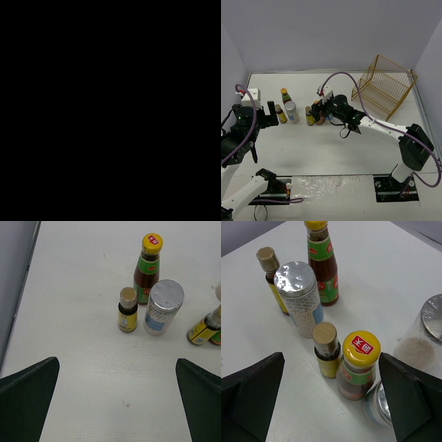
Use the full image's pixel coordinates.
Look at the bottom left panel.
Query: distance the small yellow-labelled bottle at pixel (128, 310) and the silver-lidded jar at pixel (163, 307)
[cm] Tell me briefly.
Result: Estimated: 6.8 centimetres.
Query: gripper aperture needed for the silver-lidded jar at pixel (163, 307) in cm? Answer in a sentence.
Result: My estimate is 5.1 centimetres.
